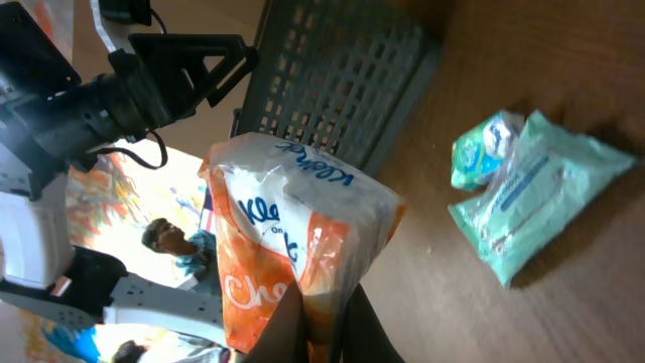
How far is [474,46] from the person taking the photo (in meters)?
0.441

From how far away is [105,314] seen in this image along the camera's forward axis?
0.462 m

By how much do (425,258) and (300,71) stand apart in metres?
0.336

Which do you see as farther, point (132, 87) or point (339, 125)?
point (339, 125)

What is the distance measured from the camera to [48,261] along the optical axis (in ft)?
1.352

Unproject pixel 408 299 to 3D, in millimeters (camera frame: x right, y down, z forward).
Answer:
(109, 146, 399)

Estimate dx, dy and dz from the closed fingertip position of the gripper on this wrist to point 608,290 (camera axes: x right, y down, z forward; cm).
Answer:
(17.8, 3.3, 10.4)

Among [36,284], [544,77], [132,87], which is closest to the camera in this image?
[132,87]

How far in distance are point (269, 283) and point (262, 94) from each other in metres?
0.471

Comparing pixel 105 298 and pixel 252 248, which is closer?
pixel 252 248

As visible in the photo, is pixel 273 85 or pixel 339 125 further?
pixel 339 125

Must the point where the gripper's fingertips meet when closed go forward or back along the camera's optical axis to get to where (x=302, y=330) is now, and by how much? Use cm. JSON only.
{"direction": "back", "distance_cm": 2.1}

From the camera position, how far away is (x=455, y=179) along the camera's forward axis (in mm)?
341

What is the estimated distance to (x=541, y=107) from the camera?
29.6 cm

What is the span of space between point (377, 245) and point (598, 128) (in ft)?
0.807

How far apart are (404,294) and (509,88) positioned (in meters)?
0.269

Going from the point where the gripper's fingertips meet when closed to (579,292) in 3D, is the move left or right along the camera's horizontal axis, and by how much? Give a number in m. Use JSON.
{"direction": "right", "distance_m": 0.173}

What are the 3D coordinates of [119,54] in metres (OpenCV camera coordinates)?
(-0.159, -0.100, 0.258)

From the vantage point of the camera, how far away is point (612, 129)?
22.9 centimetres

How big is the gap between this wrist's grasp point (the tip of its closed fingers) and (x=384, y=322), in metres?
0.386

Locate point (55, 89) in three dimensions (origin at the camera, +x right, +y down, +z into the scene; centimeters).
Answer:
(-23.1, -8.0, 28.4)

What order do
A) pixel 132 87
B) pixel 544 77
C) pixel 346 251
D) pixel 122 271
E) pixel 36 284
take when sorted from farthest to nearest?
1. pixel 122 271
2. pixel 36 284
3. pixel 544 77
4. pixel 132 87
5. pixel 346 251

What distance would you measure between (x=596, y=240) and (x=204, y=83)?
11.97 inches

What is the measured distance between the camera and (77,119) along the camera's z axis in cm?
28.9

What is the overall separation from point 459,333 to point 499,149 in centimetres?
17.3

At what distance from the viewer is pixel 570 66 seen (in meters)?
0.279

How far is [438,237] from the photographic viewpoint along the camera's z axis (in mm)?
381
